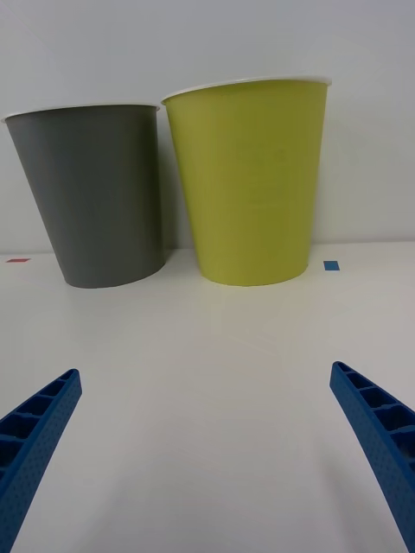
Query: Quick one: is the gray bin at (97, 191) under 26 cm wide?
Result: yes
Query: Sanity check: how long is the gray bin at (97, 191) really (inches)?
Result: 9.1
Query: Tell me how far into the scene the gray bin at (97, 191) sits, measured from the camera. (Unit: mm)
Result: 421
